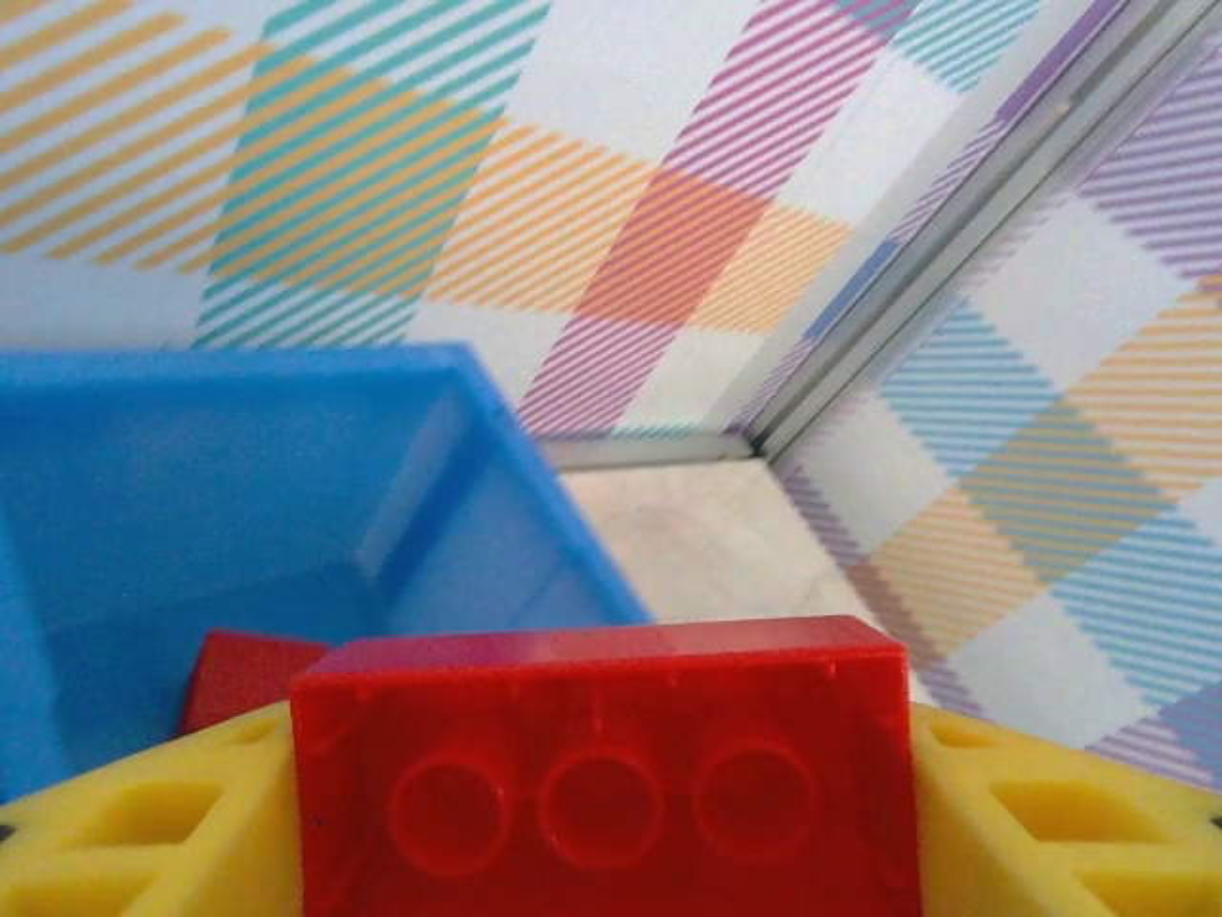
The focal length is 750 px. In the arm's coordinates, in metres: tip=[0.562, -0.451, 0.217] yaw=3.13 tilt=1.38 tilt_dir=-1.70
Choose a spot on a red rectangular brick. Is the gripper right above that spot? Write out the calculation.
Red rectangular brick: pixel (604, 765)
Spot straight below the gripper: (606, 744)
Offset right in the picture ≈ -0.009 m
Offset up in the picture ≈ -0.011 m
Picture right, in the arm's axes = (cos(yaw), sin(yaw)) = (cos(3.13), sin(3.13)) = (-1.000, 0.012)
Picture up, in the arm's axes = (-sin(yaw), cos(yaw)) = (-0.012, -1.000)
Move = offset right × picture right + offset up × picture up = -0.009 × (-1.000, 0.012) + (-0.011) × (-0.012, -1.000) = (0.009, 0.011) m
Target = tip + move = (0.562, -0.451) + (0.009, 0.011) = (0.571, -0.440) m
Distance to move = √(0.009² + 0.011²) = 0.014 m
Lined up (within 0.02 m)? 0.014 < 0.02, so yes
